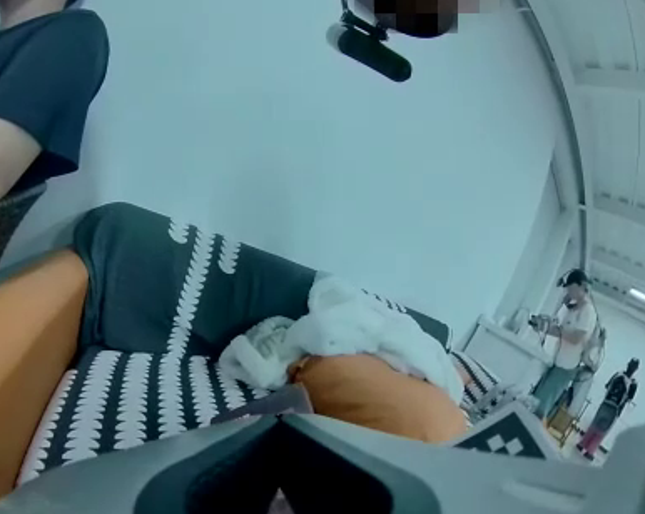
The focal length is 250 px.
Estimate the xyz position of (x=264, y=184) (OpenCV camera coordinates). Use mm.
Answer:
(-134, -178, 593)

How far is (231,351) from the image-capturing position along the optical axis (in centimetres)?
50.3

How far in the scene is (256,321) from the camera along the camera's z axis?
0.561 m

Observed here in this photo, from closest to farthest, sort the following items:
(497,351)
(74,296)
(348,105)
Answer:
(74,296) < (348,105) < (497,351)

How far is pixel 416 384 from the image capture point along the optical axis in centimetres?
57.4

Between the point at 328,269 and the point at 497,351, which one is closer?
the point at 328,269

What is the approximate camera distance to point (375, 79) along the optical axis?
677 millimetres

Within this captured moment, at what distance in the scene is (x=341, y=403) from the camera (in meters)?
0.442

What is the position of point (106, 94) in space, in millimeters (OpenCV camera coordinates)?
(-416, -355, 359)

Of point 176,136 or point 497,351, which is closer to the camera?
point 176,136

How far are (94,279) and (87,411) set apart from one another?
23.4cm

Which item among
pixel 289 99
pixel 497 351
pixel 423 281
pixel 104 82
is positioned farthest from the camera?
pixel 497 351

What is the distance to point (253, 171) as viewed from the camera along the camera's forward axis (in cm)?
57.0

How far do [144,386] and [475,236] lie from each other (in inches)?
53.71

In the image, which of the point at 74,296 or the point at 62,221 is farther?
the point at 62,221

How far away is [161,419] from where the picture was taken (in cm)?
29.2

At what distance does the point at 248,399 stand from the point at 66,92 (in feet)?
1.889

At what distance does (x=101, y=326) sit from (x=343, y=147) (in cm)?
71.4

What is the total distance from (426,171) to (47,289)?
3.415 ft

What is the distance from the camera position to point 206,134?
49.4 centimetres

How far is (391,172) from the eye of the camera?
789 mm

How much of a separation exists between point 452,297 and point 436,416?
82.4 centimetres

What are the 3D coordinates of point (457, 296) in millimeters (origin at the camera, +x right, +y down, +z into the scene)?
(676, 181, 1226)
